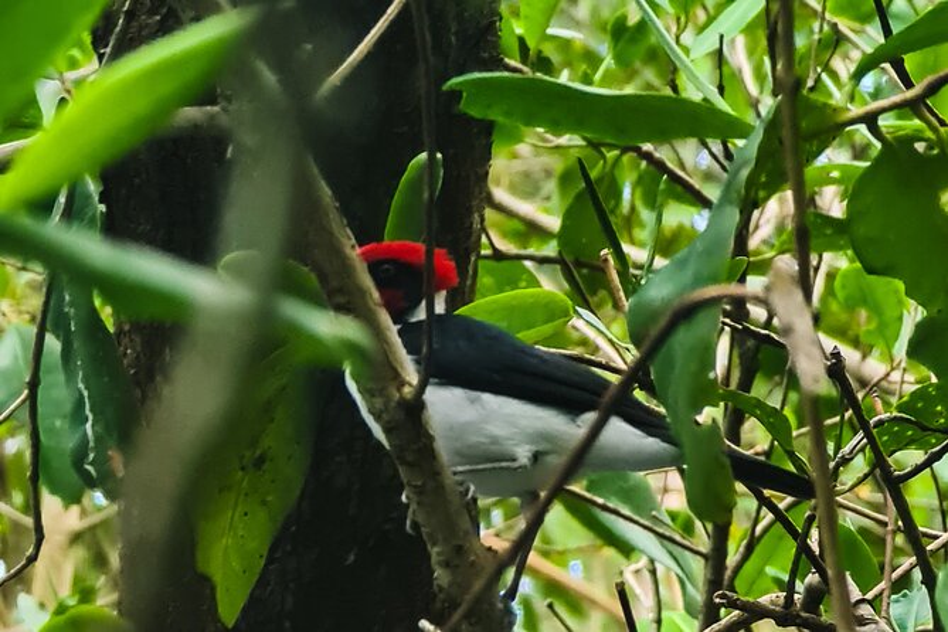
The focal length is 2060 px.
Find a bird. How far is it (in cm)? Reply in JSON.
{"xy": [522, 398], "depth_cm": 64.1}
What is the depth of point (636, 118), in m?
0.464
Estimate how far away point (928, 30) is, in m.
0.450
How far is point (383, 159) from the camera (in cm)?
59.1
